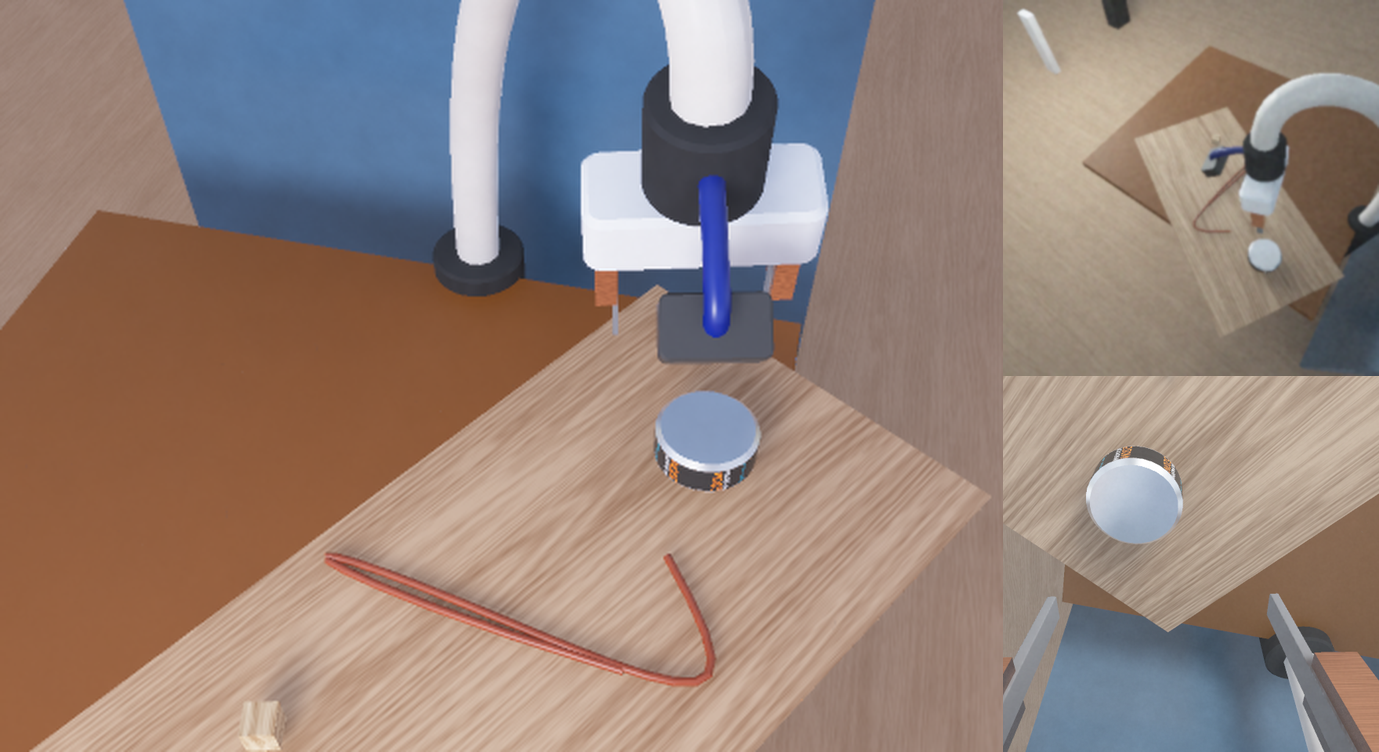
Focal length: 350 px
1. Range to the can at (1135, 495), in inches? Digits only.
11.7
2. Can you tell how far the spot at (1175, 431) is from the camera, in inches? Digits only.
11.8
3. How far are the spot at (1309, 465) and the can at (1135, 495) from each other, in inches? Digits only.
6.2
